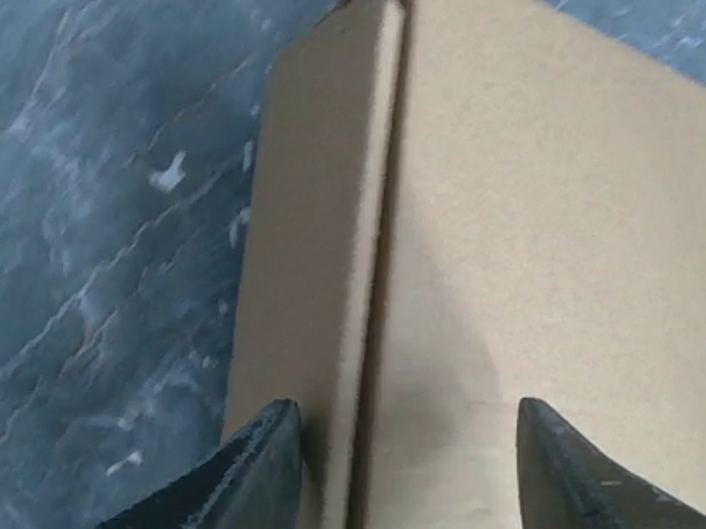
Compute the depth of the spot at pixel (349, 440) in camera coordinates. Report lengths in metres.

Depth: 0.141 metres.

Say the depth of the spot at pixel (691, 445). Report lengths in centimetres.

Looks like 19.6 centimetres.

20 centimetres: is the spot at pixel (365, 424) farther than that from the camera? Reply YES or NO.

NO.

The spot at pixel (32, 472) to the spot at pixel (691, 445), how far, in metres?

Around 0.171 metres, point to point.

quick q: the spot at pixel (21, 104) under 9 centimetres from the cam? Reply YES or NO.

NO.

